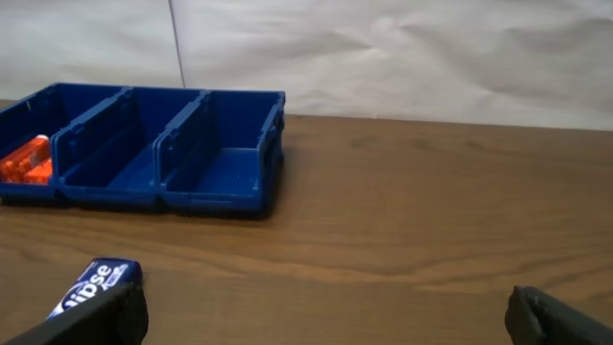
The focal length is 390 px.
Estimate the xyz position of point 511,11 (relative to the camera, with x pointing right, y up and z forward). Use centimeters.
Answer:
(27.3, 21.4, 49.6)

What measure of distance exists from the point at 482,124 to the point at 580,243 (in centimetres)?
26.8

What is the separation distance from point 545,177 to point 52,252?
530 millimetres

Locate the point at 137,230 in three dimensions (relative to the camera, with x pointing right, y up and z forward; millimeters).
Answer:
(-162, -55, 385)

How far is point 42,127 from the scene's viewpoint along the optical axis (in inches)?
18.61

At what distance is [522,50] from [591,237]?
280 millimetres

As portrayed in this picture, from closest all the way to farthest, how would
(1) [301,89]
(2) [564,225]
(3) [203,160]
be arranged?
(2) [564,225]
(3) [203,160]
(1) [301,89]

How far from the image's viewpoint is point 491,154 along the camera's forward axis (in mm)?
508

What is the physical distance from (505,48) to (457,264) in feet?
1.132

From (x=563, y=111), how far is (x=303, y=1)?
414 millimetres

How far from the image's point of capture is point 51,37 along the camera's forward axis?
0.610 metres

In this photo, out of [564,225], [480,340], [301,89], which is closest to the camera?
[480,340]

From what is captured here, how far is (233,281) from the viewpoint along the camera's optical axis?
0.327m

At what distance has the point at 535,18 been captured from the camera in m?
0.496

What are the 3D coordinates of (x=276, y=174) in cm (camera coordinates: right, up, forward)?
(-3.3, -0.2, 44.6)

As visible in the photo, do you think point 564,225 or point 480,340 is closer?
point 480,340

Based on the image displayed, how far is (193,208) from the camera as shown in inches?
15.22

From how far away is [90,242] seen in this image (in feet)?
1.218

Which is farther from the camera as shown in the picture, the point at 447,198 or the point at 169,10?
the point at 169,10

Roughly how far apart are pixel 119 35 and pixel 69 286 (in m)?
0.403

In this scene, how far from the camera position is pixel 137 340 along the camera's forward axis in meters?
0.096

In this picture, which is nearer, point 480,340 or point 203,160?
point 480,340

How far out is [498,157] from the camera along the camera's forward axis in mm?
498
